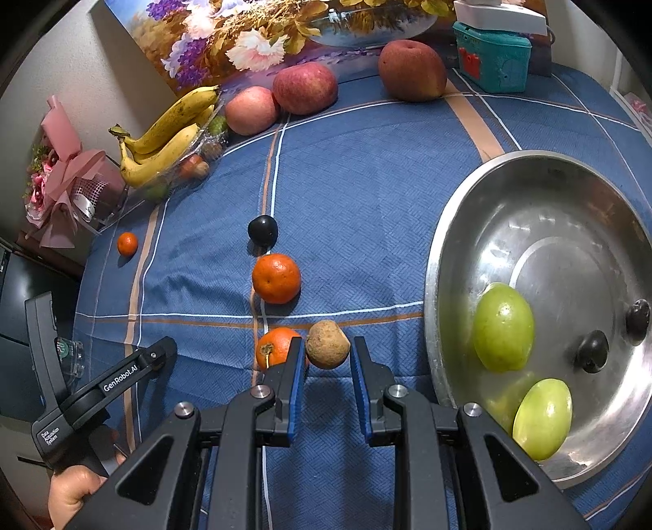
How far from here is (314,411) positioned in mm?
156

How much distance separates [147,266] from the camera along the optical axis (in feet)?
0.929

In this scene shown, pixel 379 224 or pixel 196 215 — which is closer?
pixel 379 224

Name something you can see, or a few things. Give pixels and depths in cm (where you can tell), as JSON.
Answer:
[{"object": "back stand bananas", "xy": [167, 139], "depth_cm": 27.0}, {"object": "teal box", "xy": [493, 57]}, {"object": "pink bouquet", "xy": [61, 175]}, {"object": "steel bowl", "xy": [448, 253], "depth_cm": 13.2}, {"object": "dark plum", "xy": [263, 230], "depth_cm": 20.1}]

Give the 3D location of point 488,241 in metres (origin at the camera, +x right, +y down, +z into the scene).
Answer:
(0.114, -0.027, 0.147)

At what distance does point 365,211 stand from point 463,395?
0.476 feet

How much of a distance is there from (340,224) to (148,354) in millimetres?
201

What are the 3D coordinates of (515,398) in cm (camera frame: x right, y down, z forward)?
(12.1, 7.5, 11.1)

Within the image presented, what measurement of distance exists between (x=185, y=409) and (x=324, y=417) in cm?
11.3

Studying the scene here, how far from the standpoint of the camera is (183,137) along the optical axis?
0.245m

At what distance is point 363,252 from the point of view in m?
0.178

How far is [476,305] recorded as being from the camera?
0.140 metres

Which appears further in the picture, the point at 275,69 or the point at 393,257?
the point at 275,69

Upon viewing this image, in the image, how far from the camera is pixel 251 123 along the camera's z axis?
0.261m

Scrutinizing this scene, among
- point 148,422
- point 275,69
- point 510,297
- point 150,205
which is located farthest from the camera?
point 150,205

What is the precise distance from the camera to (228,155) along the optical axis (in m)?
0.288

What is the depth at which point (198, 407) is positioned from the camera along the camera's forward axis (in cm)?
18.8

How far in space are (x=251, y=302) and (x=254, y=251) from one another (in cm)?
4.8
